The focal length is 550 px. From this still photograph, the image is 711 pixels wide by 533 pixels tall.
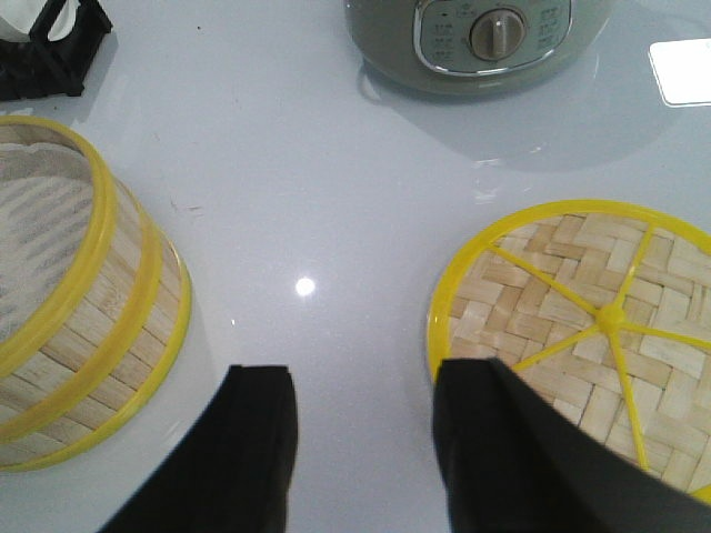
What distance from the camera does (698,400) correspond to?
0.314 meters

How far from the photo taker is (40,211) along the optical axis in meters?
0.383

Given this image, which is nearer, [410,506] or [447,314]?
[410,506]

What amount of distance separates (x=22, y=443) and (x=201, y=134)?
30.8cm

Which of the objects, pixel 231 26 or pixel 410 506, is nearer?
pixel 410 506

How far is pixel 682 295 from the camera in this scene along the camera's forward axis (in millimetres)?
346

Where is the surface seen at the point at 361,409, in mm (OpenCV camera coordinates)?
(7, 105, 371)

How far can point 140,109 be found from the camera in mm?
569

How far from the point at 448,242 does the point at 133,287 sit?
23.2cm

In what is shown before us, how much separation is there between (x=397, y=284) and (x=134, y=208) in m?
0.197

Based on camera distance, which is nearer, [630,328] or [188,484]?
[188,484]

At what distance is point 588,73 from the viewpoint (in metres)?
0.503

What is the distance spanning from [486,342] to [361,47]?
29.8 centimetres

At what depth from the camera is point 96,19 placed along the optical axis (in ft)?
2.061

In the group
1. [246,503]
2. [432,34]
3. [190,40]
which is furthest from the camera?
[190,40]

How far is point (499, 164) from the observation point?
463mm

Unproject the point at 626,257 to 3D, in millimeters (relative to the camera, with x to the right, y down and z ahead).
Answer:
(182, 2, 366)

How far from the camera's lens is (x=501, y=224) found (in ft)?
1.343

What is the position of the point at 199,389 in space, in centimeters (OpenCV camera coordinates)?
(-11.0, 9.8, 39.6)

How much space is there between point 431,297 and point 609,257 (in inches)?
4.84

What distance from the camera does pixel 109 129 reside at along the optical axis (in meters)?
0.559

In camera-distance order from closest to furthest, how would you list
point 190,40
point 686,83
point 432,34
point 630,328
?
1. point 630,328
2. point 432,34
3. point 686,83
4. point 190,40

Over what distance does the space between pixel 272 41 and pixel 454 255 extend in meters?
0.342
